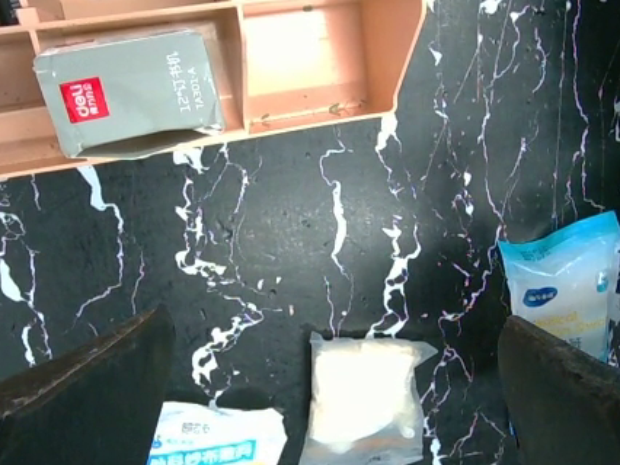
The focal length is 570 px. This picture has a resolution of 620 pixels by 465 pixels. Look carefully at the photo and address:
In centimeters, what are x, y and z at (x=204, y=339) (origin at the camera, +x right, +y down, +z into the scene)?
(-6.8, 7.0, 37.3)

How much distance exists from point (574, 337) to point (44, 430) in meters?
0.40

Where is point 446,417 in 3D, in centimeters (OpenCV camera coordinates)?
(10.7, 14.5, 43.8)

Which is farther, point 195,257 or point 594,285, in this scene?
point 594,285

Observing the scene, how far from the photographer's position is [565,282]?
1.284ft

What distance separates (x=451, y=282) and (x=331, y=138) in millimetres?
138

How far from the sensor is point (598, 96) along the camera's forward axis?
0.39 meters

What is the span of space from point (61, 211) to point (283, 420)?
20.3cm

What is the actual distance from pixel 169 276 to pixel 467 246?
0.20 meters

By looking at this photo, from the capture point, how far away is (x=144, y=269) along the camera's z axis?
35.1 cm

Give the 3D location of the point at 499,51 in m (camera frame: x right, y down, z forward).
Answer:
(0.122, -0.116, 0.361)

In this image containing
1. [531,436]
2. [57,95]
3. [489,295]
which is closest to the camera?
[531,436]

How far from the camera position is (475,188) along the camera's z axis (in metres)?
0.39

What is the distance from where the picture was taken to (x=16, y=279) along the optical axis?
0.34 m

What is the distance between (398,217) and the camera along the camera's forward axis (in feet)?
1.24

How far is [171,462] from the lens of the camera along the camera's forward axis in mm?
371

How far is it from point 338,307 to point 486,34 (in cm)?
20.1

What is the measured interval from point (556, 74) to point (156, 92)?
29.1 centimetres

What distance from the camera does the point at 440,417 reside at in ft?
1.43

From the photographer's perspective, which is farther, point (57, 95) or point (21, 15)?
point (21, 15)

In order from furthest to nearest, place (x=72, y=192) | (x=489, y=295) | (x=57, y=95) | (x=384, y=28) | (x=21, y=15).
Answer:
(x=489, y=295) > (x=72, y=192) > (x=384, y=28) > (x=21, y=15) > (x=57, y=95)

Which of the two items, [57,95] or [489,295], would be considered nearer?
[57,95]

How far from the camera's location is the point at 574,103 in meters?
0.38
